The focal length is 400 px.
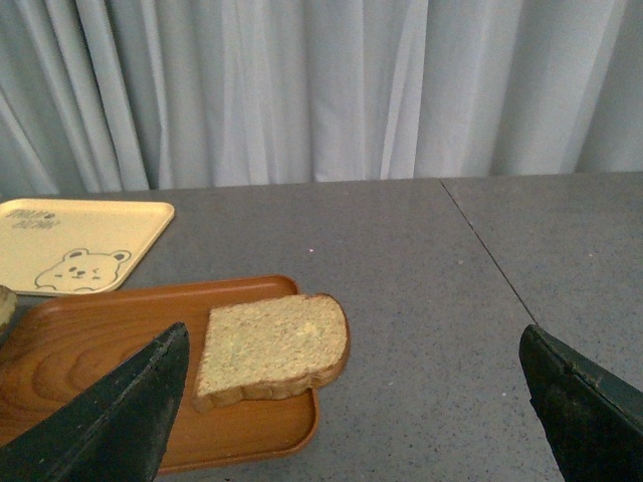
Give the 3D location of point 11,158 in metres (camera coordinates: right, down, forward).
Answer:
(-0.527, -0.149, 0.672)

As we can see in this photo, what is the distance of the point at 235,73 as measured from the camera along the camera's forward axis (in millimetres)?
602

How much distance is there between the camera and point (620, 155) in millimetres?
727

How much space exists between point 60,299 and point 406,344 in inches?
15.35

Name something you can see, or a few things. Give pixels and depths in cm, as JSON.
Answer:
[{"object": "brown wood-grain tray", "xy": [90, 346], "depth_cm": 40.6}, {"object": "grey table", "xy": [452, 272], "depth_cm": 50.5}, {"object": "pale yellow bear-print tray", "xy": [75, 236], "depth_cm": 58.6}]

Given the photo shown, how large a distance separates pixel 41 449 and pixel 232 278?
0.425 meters

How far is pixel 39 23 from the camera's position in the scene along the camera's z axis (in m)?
0.554

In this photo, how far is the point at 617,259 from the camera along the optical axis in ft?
1.726

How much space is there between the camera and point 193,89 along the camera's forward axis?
0.636 m

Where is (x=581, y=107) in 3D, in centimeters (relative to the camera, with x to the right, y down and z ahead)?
(44.4, -23.6, 67.9)

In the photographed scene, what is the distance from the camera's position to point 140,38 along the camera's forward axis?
58.4 cm

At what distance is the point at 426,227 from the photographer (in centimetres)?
59.5

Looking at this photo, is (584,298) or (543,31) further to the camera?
(543,31)

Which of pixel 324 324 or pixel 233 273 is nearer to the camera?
pixel 324 324

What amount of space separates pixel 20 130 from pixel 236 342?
0.559 metres

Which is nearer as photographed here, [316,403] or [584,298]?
[316,403]

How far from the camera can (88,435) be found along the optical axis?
63mm

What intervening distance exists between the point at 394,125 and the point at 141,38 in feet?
1.336
